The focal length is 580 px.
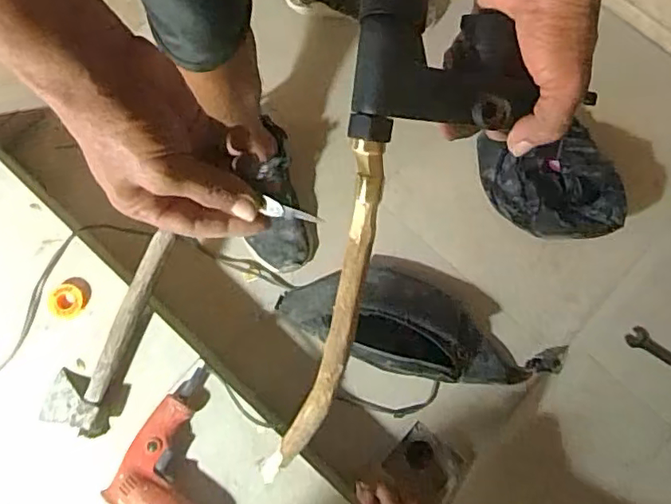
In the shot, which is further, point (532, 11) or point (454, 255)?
point (454, 255)

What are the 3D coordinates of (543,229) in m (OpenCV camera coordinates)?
(0.365, -0.040, 1.017)

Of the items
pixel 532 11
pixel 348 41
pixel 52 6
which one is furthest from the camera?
pixel 348 41

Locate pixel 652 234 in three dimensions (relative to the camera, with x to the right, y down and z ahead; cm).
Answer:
(56.4, -3.0, 103.3)

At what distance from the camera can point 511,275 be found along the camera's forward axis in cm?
105.1

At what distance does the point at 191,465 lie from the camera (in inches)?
33.22

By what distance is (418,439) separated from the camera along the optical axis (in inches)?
38.66

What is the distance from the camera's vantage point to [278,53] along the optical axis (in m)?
1.226

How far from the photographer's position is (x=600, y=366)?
3.136 ft

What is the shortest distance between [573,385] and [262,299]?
53.8cm

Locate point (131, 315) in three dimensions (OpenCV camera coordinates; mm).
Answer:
(-300, 93, 852)

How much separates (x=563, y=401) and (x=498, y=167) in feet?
1.369

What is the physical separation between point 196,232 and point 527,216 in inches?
30.42

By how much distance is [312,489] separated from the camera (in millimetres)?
838

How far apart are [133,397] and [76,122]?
2.072 feet

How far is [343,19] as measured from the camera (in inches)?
42.26

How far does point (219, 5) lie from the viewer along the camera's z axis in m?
0.592

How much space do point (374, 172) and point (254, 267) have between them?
2.170ft

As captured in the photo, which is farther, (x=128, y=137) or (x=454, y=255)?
(x=454, y=255)

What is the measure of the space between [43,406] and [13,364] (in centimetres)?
8.3

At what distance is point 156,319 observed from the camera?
887mm

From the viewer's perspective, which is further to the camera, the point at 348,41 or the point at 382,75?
the point at 348,41

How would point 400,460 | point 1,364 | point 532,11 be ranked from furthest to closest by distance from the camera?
1. point 400,460
2. point 1,364
3. point 532,11
